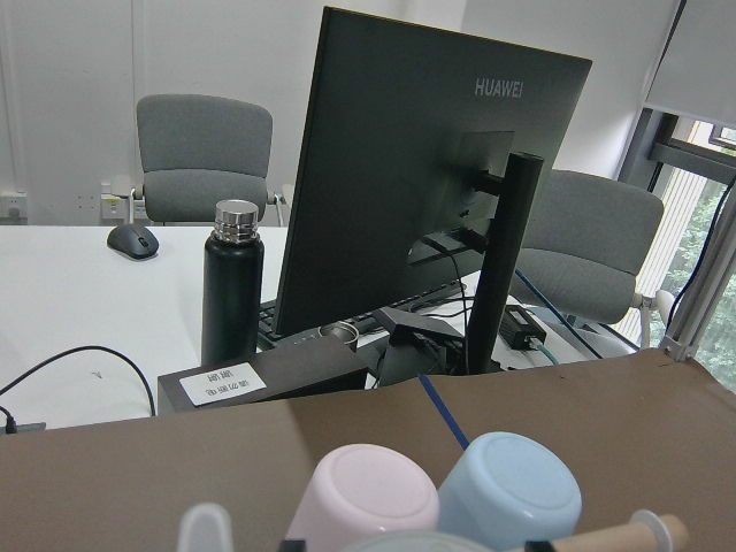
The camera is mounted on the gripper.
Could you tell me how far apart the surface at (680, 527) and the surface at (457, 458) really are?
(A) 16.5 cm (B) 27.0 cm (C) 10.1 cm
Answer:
B
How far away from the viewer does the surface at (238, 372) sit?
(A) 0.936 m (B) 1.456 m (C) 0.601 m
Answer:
C
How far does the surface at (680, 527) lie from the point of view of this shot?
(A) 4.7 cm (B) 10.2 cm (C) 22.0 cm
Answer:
C
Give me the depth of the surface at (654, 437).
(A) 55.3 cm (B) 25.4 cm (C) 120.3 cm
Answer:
A
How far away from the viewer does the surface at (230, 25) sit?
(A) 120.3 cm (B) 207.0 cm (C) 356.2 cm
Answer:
B
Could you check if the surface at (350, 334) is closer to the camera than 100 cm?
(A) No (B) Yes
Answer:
B
